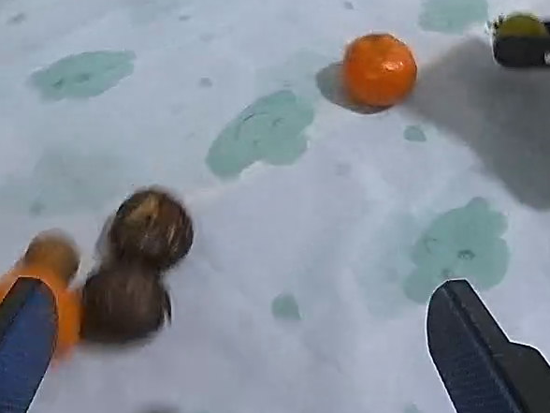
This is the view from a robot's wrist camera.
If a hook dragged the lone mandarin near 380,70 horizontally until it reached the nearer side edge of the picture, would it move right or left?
Right
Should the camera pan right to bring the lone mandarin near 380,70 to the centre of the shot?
Yes
